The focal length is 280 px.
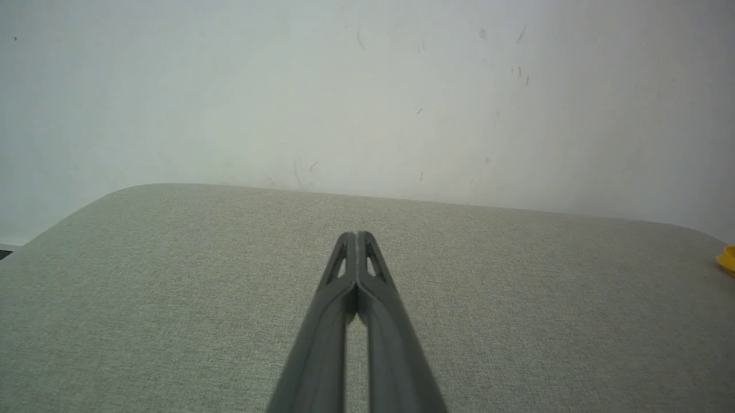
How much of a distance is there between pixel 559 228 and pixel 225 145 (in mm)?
617

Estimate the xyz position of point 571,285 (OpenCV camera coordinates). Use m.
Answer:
(0.217, 0.094, 0.299)

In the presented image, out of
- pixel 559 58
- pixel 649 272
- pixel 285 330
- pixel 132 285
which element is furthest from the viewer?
pixel 559 58

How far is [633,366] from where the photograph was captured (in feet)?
0.730

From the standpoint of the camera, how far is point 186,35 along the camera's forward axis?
48.0 centimetres

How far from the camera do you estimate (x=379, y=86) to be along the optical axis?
515 mm

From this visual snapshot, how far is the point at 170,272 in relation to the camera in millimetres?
277

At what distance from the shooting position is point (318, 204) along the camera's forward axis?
1.405 feet

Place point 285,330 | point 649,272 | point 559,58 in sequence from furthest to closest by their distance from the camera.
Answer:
point 559,58 → point 649,272 → point 285,330

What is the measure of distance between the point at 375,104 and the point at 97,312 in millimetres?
472

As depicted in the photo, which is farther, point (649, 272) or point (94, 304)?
point (649, 272)

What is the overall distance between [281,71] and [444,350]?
0.496 m

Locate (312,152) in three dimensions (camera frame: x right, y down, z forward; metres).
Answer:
(-0.112, -0.092, 0.579)

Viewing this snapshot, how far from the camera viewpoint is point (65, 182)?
628mm

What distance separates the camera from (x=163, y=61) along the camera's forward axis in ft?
1.642

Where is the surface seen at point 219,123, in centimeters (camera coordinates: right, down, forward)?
(-28.9, -14.6, 55.5)

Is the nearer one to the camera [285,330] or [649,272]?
[285,330]

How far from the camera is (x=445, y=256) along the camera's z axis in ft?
1.070

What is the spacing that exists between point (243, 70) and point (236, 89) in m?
0.037

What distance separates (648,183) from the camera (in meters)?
0.590

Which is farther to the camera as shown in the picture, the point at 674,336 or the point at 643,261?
the point at 643,261

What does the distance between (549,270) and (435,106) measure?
0.336 m

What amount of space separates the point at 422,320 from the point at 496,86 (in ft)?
1.451
